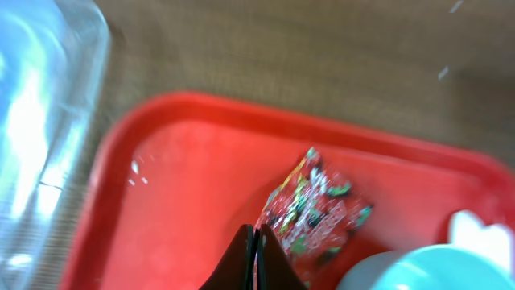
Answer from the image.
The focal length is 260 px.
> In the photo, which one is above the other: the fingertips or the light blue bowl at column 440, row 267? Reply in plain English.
The fingertips appear above the light blue bowl at column 440, row 267 in the photo.
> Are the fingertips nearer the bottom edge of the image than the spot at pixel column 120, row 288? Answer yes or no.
No.
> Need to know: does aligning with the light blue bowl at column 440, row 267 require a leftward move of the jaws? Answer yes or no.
no
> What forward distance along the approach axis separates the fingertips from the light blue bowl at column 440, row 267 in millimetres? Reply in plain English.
32 mm or so.
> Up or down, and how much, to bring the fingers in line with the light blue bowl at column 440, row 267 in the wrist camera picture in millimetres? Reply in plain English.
55 mm down.
